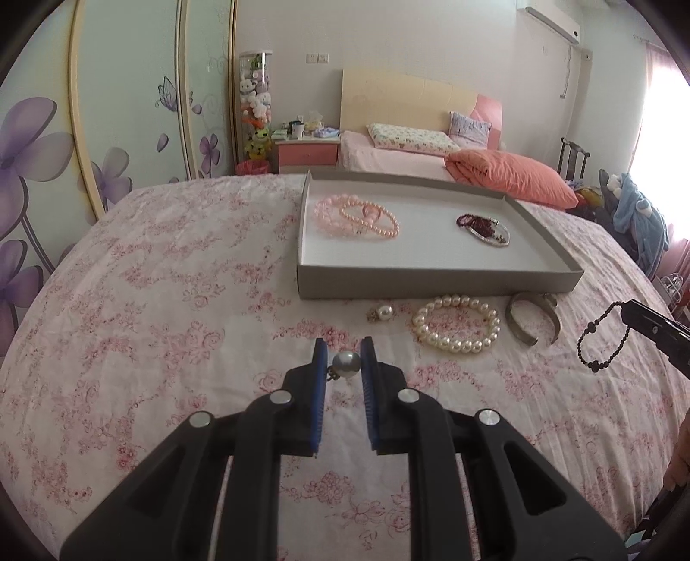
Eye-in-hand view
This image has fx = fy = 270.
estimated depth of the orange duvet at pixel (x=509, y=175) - 102.6 cm
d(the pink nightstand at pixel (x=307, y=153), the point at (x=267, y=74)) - 76.3 cm
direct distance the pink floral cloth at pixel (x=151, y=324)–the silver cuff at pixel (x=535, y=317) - 35.1 cm
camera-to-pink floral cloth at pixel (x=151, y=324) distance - 17.5 cm
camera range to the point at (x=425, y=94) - 171.8 cm
